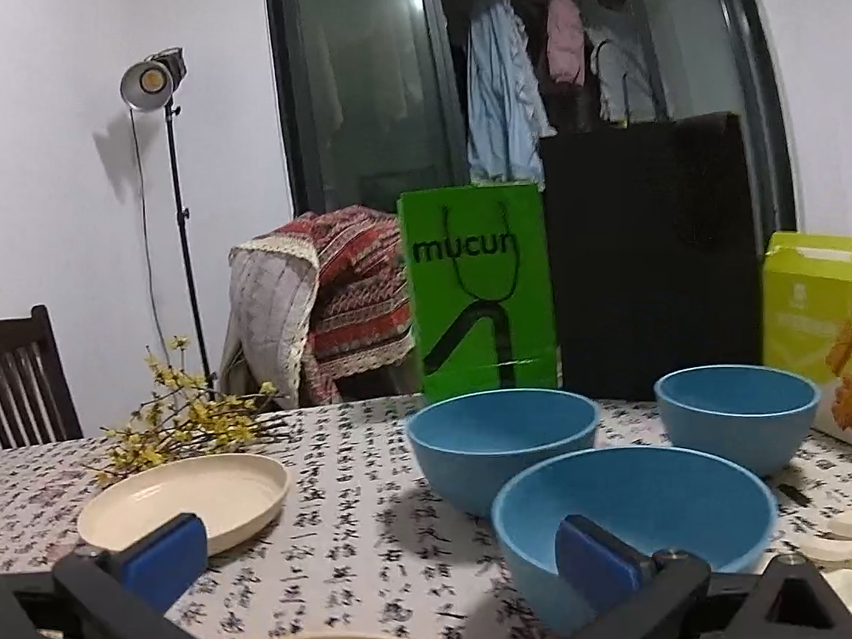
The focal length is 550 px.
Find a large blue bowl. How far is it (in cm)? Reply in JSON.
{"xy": [477, 455], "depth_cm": 36.3}
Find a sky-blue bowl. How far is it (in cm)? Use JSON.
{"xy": [723, 415], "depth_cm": 35.3}
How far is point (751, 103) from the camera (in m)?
2.022
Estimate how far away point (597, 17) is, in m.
2.428
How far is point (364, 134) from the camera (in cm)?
208.5
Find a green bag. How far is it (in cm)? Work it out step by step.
Location: (474, 244)
Edges: (410, 298), (550, 281)
Size in pixels = √((550 − 410)² + (298 − 281)²) = 141 px
True size ≈ 18.0 cm
Depth = focal length × true size / size in pixels = 550 × 18.0 / 141 = 70.2 cm
